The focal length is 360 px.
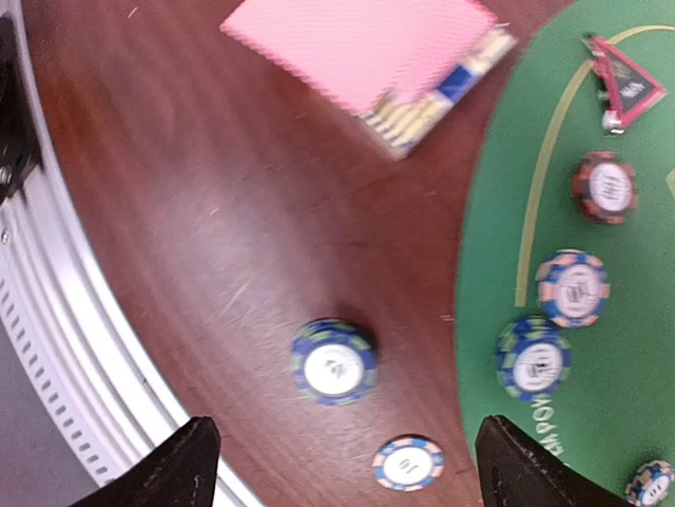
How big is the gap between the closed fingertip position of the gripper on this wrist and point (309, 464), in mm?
120

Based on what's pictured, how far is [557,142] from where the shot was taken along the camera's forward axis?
16.9cm

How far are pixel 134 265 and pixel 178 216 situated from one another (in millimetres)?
43

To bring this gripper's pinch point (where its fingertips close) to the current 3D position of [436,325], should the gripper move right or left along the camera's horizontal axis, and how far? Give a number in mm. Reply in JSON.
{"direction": "right", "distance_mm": 47}

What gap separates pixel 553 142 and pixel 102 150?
10.65 inches

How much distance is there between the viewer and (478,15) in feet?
0.449

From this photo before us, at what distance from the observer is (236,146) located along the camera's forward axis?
0.182 meters

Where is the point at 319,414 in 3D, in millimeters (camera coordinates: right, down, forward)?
(-13, 90, 184)

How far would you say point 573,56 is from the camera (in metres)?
0.165

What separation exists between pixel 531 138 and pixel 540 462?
0.163 metres

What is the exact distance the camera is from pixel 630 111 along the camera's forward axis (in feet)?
0.506

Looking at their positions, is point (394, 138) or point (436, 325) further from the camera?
point (436, 325)

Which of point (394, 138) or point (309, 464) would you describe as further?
point (309, 464)

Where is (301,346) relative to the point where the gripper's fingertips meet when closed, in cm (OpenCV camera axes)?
(-2.2, -0.8, 7.8)

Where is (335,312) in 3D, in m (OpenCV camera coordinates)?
(-0.004, 0.031, 0.182)

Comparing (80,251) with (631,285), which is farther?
(80,251)

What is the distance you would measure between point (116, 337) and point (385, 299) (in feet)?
0.548

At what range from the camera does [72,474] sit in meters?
0.194

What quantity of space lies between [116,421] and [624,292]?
1.108 feet

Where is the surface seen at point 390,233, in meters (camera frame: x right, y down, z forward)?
(0.024, -0.009, 0.179)

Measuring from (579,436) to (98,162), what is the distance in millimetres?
355

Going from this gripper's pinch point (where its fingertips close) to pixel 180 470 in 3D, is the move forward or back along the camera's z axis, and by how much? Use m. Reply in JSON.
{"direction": "back", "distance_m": 0.020}

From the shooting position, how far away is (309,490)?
187 millimetres

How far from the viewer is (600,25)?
16.2cm

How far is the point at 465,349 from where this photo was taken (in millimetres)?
176
